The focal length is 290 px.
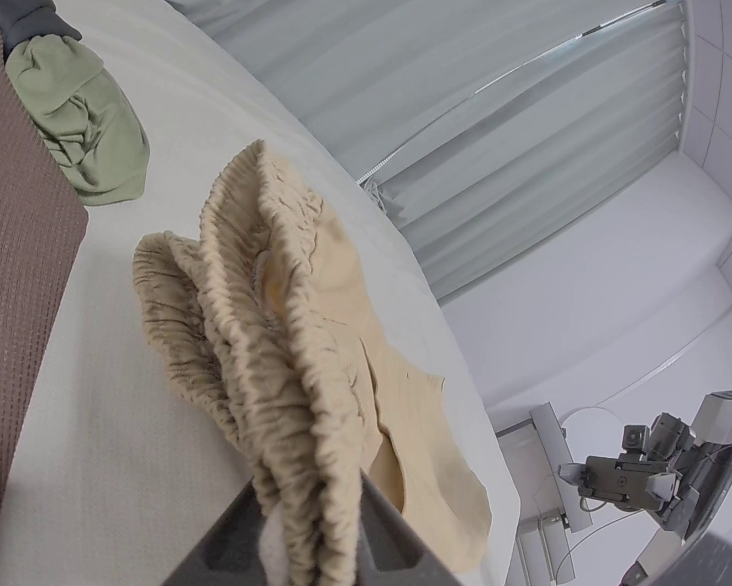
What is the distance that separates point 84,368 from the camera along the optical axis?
77 millimetres

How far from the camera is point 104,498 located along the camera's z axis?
60 mm

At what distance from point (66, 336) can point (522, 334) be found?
7.833 ft

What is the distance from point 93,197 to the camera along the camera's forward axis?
10.7cm

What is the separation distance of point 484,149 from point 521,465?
2.392 meters

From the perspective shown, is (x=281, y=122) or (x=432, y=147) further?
(x=432, y=147)

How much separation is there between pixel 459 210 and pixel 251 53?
133.6 cm

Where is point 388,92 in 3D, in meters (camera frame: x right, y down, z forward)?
(0.121, -0.802, 1.045)

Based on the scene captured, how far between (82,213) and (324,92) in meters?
1.144

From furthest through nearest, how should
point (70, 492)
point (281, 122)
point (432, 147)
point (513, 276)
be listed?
point (513, 276)
point (432, 147)
point (281, 122)
point (70, 492)

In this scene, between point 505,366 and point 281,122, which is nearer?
point 281,122

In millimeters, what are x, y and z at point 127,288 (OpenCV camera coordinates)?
(-118, -4, 112)

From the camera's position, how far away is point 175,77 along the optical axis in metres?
0.269

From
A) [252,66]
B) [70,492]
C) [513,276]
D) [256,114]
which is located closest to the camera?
[70,492]

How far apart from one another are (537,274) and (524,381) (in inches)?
31.25

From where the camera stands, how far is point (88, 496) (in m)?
0.055

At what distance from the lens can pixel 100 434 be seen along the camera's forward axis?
7.1cm

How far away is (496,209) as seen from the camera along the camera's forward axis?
1.732 metres

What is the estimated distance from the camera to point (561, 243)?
2.050 meters

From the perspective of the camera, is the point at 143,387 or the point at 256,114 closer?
the point at 143,387

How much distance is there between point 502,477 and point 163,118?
1131mm

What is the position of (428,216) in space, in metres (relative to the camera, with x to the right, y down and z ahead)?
(0.373, -0.443, 1.675)

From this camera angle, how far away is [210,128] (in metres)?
0.280
